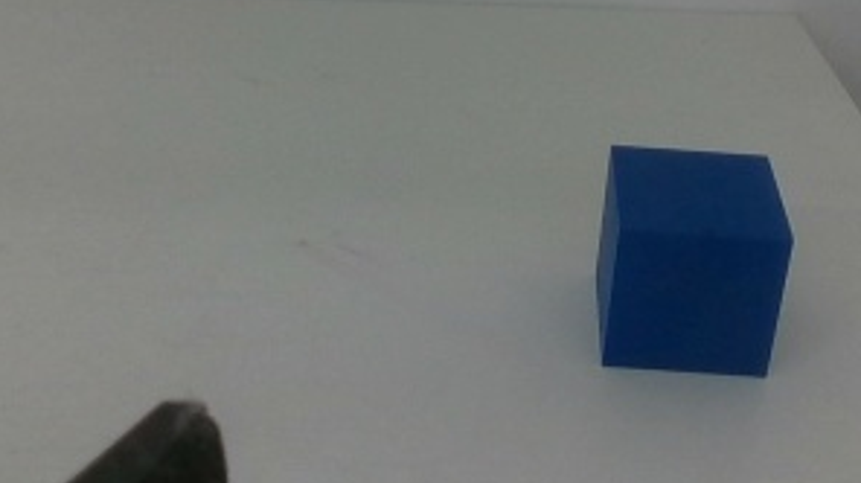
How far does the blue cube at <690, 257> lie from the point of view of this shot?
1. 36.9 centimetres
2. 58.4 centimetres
1. 36.9 centimetres
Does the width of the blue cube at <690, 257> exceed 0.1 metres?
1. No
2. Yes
1. No
